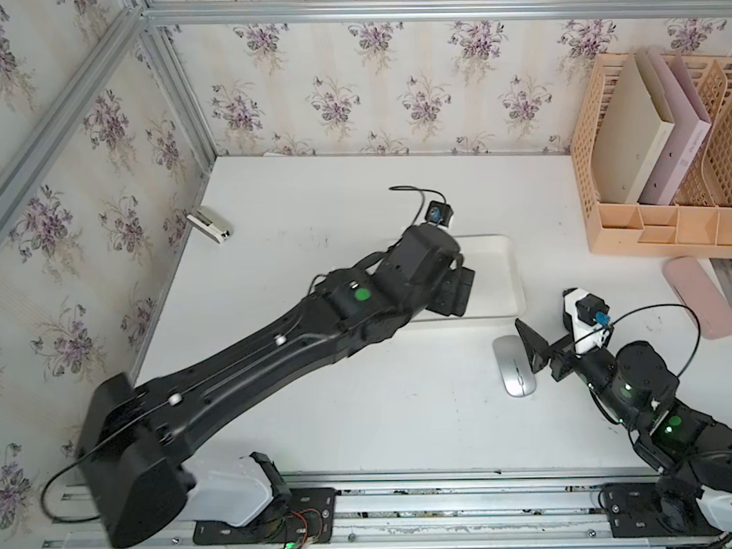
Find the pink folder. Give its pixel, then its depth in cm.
(689, 131), 88.2 cm
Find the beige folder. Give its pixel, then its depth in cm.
(631, 130), 101.8 cm
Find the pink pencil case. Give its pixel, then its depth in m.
(692, 282), 0.987 m
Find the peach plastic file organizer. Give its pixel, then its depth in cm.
(714, 211), 101.5 cm
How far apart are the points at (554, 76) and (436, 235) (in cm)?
67.9
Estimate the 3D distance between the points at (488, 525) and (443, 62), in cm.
85.6
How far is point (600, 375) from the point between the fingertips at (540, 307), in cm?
14.0
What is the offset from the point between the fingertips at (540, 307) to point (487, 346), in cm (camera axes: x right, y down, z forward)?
-7.0, 9.8, 12.9
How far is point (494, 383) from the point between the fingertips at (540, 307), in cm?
18.2
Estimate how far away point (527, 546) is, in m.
0.722
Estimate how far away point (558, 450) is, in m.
0.820
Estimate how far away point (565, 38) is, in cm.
105.7
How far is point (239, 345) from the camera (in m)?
0.471
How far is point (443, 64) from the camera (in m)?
1.096
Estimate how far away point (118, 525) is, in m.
0.397
